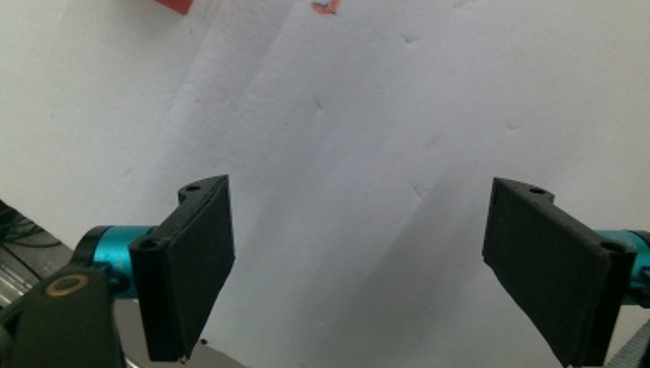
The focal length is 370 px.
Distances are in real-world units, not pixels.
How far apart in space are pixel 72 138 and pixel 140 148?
0.095 ft

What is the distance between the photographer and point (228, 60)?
0.125 meters

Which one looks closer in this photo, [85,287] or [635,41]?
[85,287]

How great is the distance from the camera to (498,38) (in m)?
0.110

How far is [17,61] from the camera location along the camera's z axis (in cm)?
13.8

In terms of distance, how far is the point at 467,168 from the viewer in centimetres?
11.8

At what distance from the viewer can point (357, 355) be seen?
134mm

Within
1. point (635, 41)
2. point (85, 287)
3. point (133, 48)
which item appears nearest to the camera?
point (85, 287)

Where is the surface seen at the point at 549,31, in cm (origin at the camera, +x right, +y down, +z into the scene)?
(6.6, -4.5, 10.8)

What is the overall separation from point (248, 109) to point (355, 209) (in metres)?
0.050

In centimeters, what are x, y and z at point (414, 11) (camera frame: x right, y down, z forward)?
(2.8, -5.3, 11.3)

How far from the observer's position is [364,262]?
0.128 meters

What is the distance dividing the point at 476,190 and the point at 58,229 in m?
0.159

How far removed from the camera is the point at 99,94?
135 mm

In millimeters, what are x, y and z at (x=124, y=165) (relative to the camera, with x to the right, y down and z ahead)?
(-75, -7, 138)

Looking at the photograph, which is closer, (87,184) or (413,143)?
(413,143)

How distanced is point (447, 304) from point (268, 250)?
65mm

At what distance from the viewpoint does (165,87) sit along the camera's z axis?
0.426 feet

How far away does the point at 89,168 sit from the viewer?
5.52 inches

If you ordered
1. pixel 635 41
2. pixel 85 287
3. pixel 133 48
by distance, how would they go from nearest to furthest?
1. pixel 85 287
2. pixel 635 41
3. pixel 133 48

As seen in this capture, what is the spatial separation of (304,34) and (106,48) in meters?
0.074

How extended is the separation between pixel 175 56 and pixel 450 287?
124 millimetres

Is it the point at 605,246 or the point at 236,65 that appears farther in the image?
the point at 236,65
